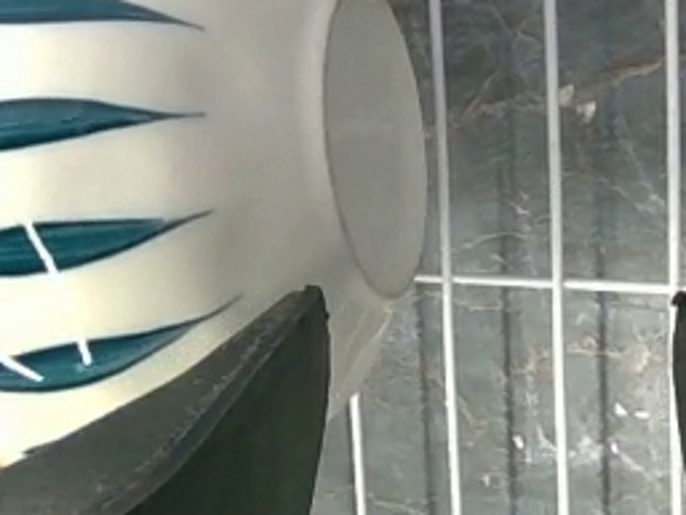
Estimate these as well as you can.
What distance separates the point at (457,345) from the point at (286,353) (inches)? Answer: ~6.4 inches
What distance separates the point at (399,441) from the point at (257,228) (inches)? Answer: ~6.6 inches
What distance separates the point at (60,316) from the point at (668,465) (inches)? Answer: ~6.5 inches
Which lies at a shorter distance from the camera: the point at (671,188) or the point at (60,316)? Answer: the point at (60,316)
camera distance: the point at (399,441) less than the point at (668,465)? (yes/no) Answer: no
Looking at this photo, what's the depth of the point at (457,345) (inches)? Answer: ~11.0 inches
How far into the scene is the point at (286,353), counting from the camera (inches)? Answer: ~4.9 inches
What's the camera's distance to the point at (257,228) (inches)? Answer: ~5.6 inches
